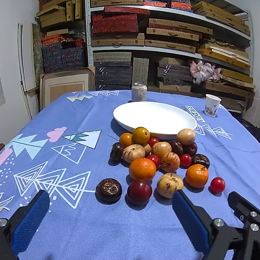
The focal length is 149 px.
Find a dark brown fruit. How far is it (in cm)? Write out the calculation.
Position in the image: (108, 191)
Endpoints: (95, 191), (122, 191)
Apparent size = 122 - 95 = 27 px
Real size ≈ 4.2 cm
Depth = focal length · real size / apparent size = 149 · 4.2 / 27 = 23.2 cm
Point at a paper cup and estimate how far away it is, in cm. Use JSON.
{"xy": [212, 105], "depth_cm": 49.2}
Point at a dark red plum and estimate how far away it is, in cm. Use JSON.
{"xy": [139, 192], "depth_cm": 21.1}
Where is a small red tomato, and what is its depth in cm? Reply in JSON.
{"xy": [217, 184], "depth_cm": 21.6}
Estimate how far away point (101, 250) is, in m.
0.164
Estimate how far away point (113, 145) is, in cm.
30.3
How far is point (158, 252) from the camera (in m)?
0.155
